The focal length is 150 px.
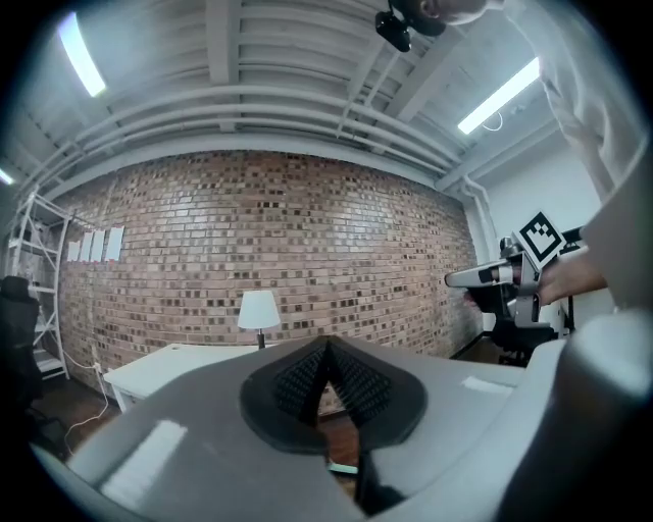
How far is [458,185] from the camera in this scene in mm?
1816

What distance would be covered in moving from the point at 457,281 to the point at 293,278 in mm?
982

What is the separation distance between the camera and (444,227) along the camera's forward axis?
1788 mm

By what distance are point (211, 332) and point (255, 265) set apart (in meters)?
0.553

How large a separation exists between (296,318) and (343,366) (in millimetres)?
1023

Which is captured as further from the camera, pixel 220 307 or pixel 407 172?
pixel 407 172

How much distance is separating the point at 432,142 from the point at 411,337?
2127 millimetres

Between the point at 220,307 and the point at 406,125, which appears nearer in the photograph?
the point at 220,307

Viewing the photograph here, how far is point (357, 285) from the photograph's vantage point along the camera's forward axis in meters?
1.213

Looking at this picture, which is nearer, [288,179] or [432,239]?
[288,179]

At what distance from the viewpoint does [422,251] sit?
1.538 meters

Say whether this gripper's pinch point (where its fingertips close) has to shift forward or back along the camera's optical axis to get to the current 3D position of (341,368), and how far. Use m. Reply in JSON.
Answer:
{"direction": "back", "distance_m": 0.023}

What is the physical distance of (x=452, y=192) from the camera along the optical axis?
2.032 m

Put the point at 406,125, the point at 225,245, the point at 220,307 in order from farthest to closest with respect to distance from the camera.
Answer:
the point at 406,125, the point at 225,245, the point at 220,307

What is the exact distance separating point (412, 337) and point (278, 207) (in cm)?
168.5

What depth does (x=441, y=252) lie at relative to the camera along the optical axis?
5.434ft

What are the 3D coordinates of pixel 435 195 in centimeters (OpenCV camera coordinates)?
(158.9, -94.2, 189.5)

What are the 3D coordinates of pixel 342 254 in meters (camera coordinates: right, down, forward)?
(0.126, -0.040, 1.227)

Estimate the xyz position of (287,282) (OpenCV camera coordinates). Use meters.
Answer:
(-0.274, 0.165, 1.053)

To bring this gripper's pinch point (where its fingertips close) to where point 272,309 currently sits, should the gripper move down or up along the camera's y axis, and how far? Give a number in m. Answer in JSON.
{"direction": "down", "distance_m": 0.197}

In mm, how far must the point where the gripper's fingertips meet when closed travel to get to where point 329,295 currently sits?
1038

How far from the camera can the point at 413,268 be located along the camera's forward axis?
1.442 meters

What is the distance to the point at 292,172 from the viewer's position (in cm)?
124.9

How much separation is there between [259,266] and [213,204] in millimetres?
621

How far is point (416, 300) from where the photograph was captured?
1.380 m

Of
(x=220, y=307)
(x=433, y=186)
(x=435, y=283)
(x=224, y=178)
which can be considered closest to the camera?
(x=220, y=307)

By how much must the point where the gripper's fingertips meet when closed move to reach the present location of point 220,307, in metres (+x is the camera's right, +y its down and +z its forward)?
(-0.708, 0.266, 0.776)
